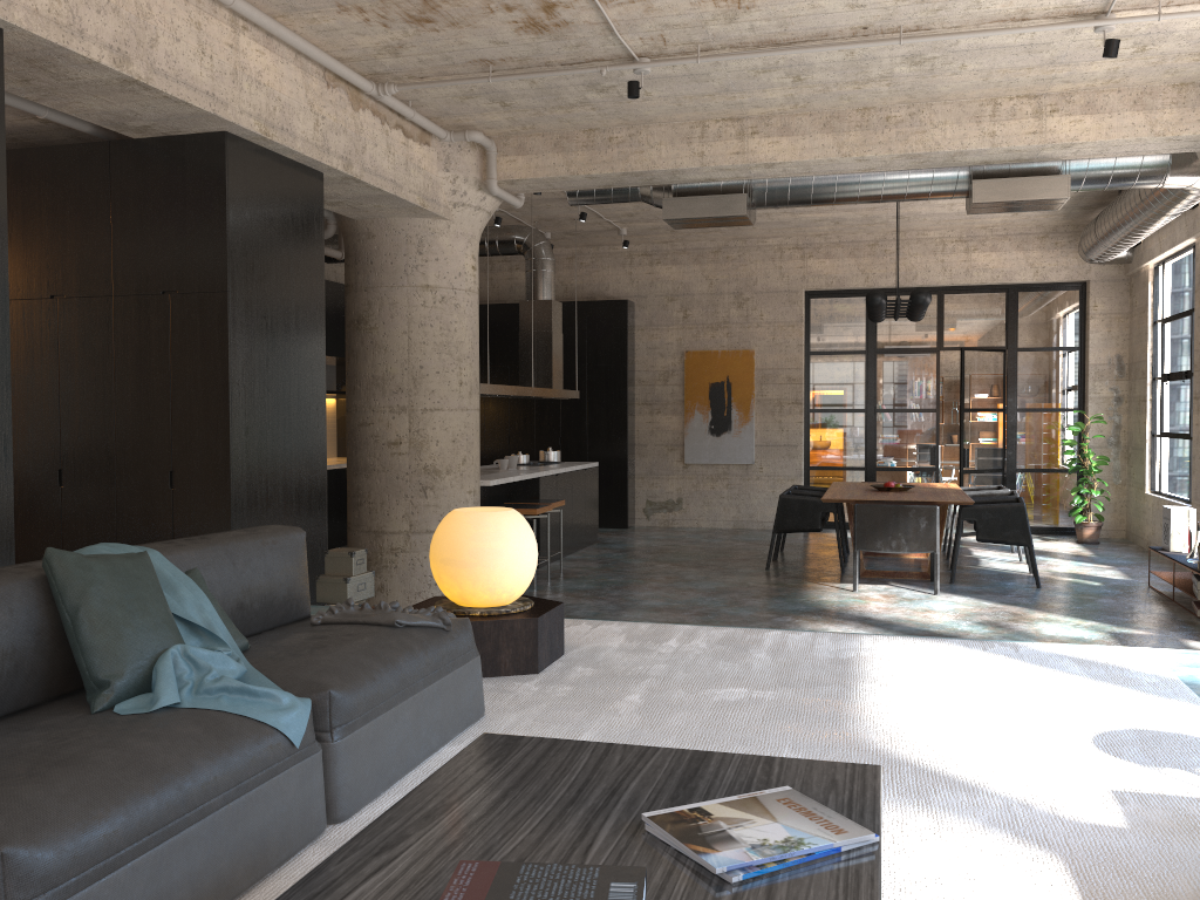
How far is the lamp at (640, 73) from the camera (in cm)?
628.4
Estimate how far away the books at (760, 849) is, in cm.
182.3
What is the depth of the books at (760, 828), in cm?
182.3
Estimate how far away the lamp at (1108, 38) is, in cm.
559.7
